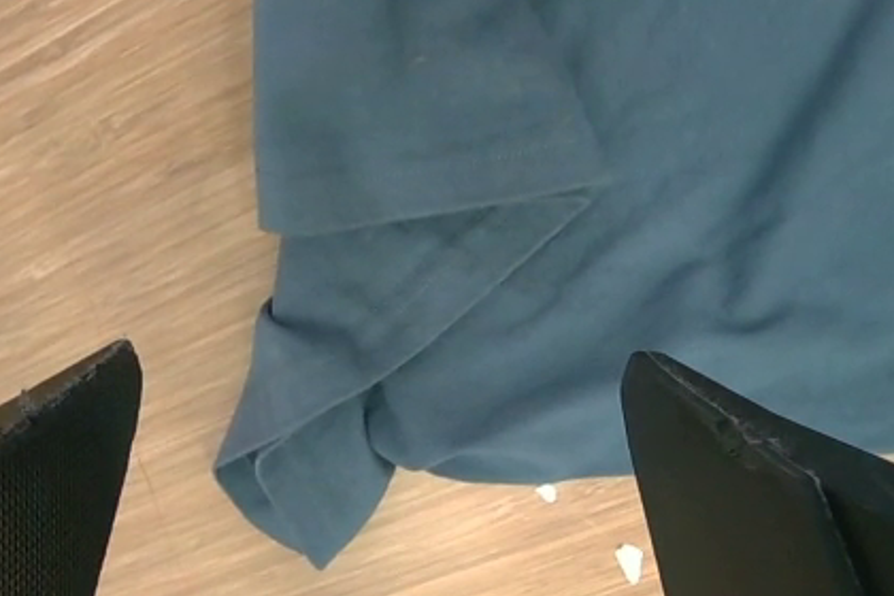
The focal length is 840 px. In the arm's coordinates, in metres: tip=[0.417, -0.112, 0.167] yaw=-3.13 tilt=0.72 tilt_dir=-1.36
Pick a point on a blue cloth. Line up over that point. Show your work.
Blue cloth: at (682, 54)
Where the gripper would land: (465, 245)
Gap right in the picture ≈ 0.071 m
Gap up in the picture ≈ 0.065 m
Picture right, in the arm's axes = (cos(yaw), sin(yaw)) = (cos(-3.13), sin(-3.13)) = (-1.000, -0.012)
Picture up, in the arm's axes = (-sin(yaw), cos(yaw)) = (0.012, -1.000)
Move = gap right * picture right + gap up * picture up = 0.071 * (-1.000, -0.012) + 0.065 * (0.012, -1.000) = (-0.070, -0.066) m
New position = tip + move = (0.417, -0.112) + (-0.070, -0.066) = (0.347, -0.178) m
Distance to move = sqrt((-0.070)^2 + (-0.066)^2) = 0.096 m
Lined up already (within 0.02 m)? 0.096 >= 0.02, so no
